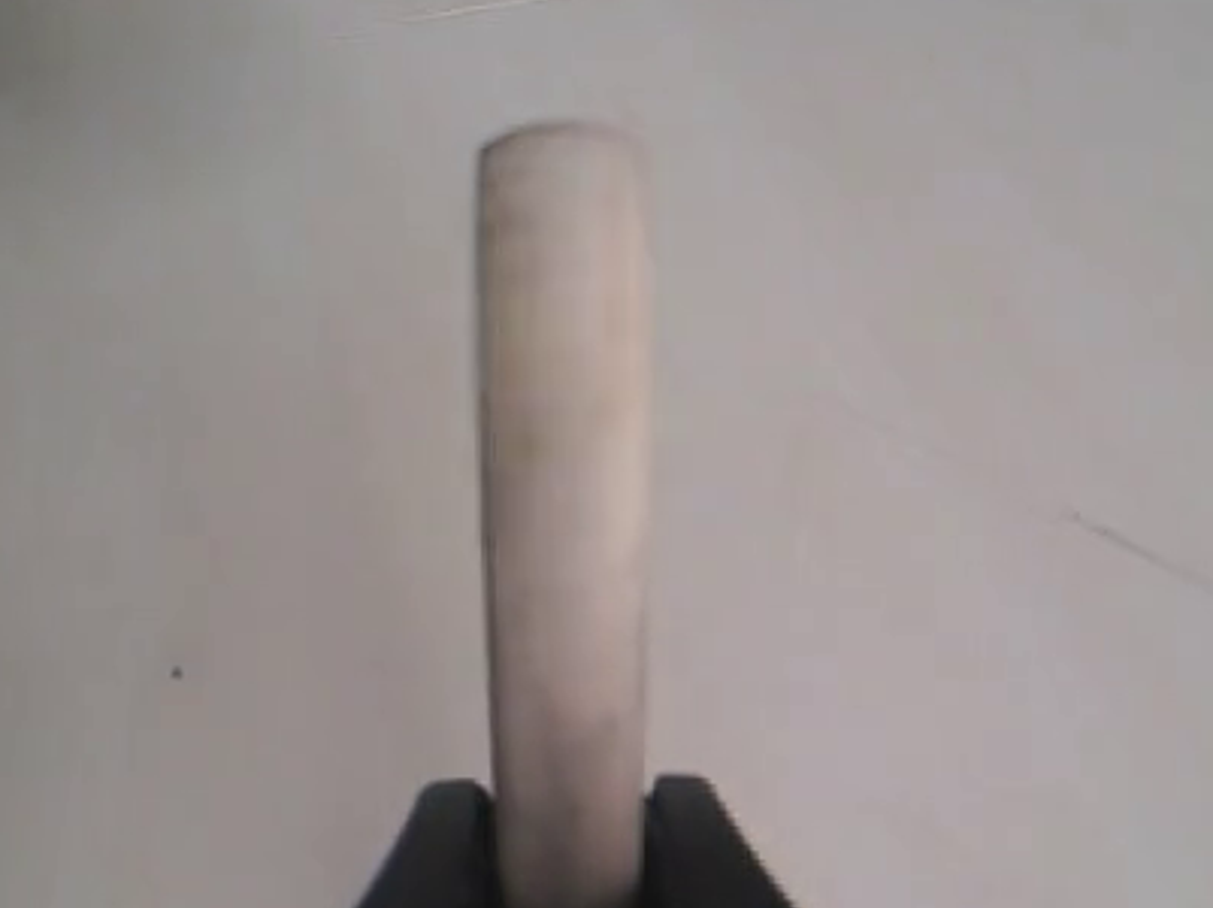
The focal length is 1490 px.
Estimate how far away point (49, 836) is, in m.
0.356
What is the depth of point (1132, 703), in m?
0.361
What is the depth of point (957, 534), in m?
0.405
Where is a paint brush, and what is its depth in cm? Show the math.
Pixel: (570, 458)
Endpoints: (491, 693), (645, 693)
Span in the image = 645 - 491 = 154 px
True span ≈ 1.0 cm
Distance = focal length * true span / span in the image = 1490 * 1.0 / 154 = 9.7 cm
